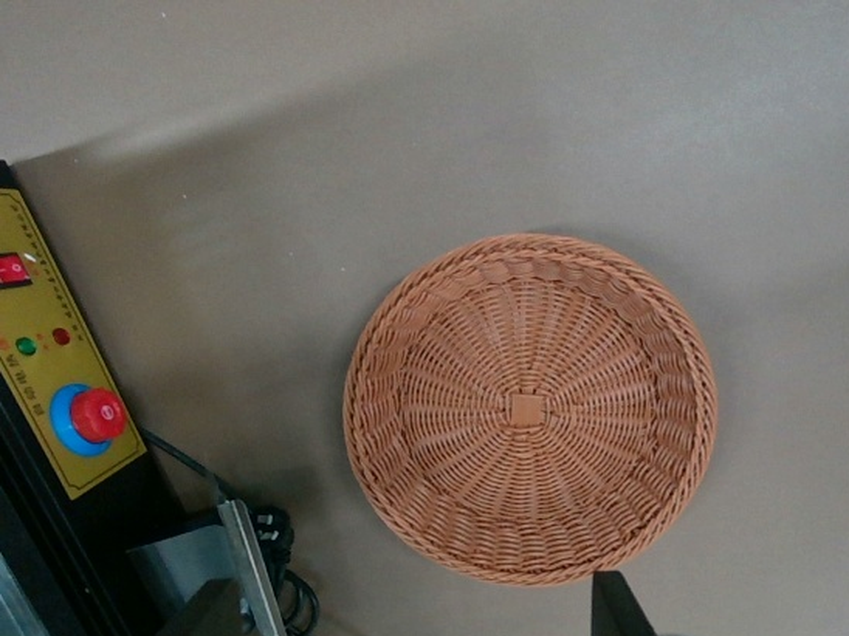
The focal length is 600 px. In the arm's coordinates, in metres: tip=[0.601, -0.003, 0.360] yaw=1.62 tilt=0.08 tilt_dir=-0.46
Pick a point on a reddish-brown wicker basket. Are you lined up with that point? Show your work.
Reddish-brown wicker basket: at (532, 390)
Where the gripper would land: (497, 346)
Error right in the image ≈ 0.028 m
Error up in the image ≈ -0.038 m
Image right, in the arm's axes = (cos(yaw), sin(yaw)) = (cos(1.62), sin(1.62)) = (-0.049, 0.999)
Image up, in the arm's axes = (-sin(yaw), cos(yaw)) = (-0.999, -0.049)
Move = error right × image right + error up × image up = 0.028 × (-0.049, 0.999) + (-0.038) × (-0.999, -0.049) = (0.037, 0.030) m
New position = tip + move = (0.601, -0.003) + (0.037, 0.030) = (0.638, 0.027) m
Length of the move = √(0.037² + 0.030²) = 0.048 m
Lined up (within 0.02 m)? 0.048 ≥ 0.02, so no
